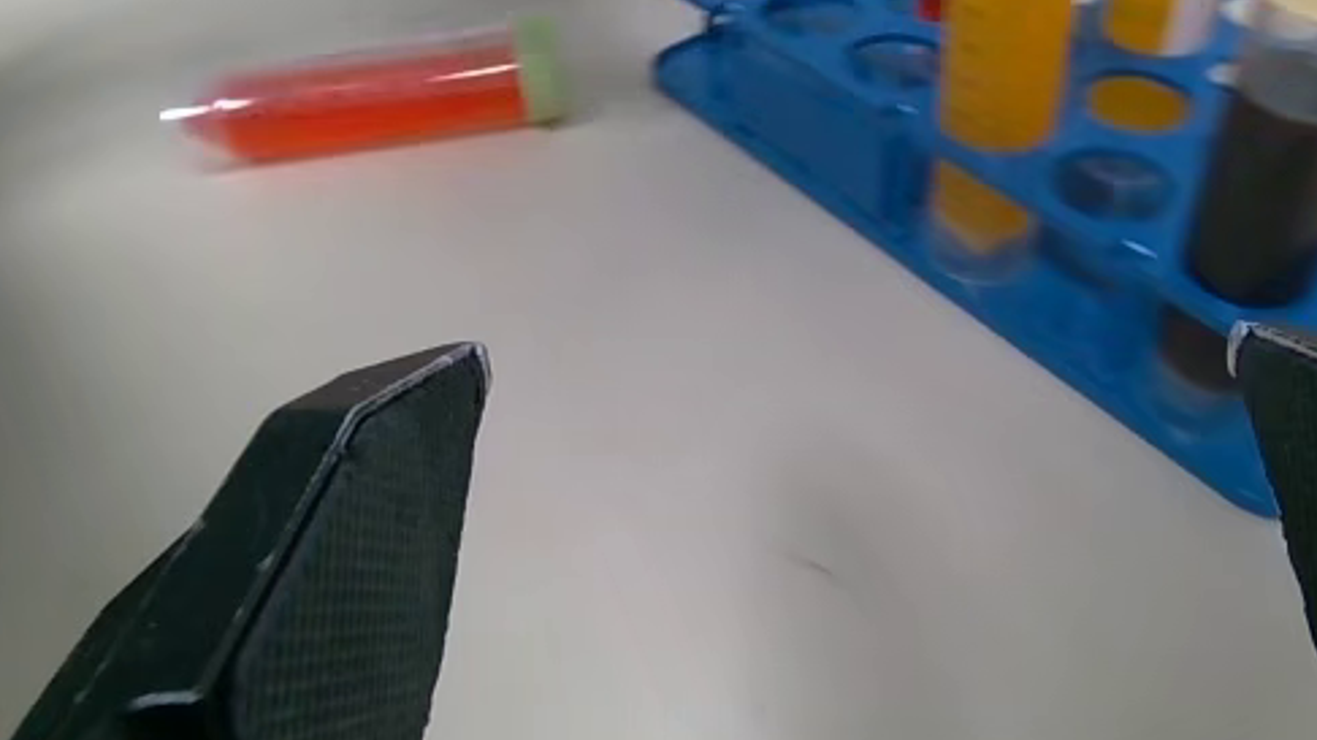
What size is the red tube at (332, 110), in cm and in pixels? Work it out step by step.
Physical size ≈ 10.6 cm
Edge pixels: (195, 136), (554, 69)
Apparent size = √((554 − 195)² + (136 − 69)²) = 365 px
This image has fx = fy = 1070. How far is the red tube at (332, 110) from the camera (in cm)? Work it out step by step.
Depth = focal length × physical size / apparent size = 1070 × 10.6 / 365 = 31.1 cm
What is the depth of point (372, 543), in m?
0.072
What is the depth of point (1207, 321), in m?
0.216
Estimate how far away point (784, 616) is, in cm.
20.4
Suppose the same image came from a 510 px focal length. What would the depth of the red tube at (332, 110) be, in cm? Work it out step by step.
Depth = focal length × physical size / apparent size = 510 × 10.6 / 365 = 14.8 cm
